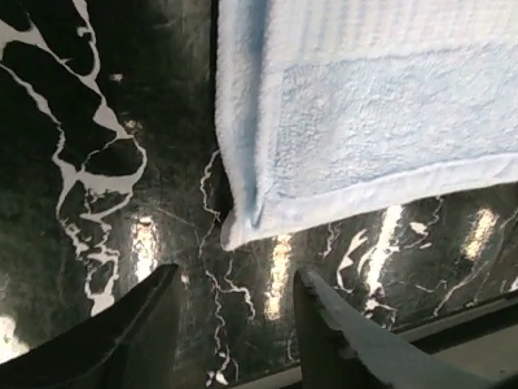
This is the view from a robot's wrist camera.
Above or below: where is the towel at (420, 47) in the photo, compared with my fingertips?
above
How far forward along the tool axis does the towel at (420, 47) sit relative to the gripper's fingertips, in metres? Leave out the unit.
0.061
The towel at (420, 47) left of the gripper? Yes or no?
no
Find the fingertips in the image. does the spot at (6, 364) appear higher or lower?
lower
